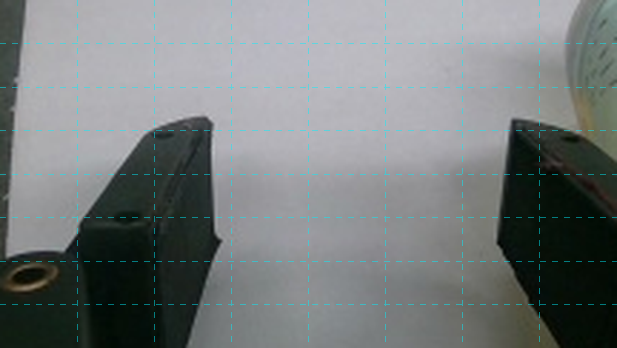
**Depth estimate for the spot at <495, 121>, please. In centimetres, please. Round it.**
14cm.

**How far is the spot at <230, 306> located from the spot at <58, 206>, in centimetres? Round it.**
4cm.

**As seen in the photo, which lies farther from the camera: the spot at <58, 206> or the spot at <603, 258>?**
The spot at <58, 206>.

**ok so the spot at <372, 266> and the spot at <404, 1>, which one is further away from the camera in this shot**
The spot at <404, 1>.

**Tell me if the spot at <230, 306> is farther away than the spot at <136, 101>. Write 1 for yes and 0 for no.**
0

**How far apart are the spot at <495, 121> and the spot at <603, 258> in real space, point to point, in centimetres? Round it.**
7cm.

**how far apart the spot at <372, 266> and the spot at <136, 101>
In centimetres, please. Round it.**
6cm.

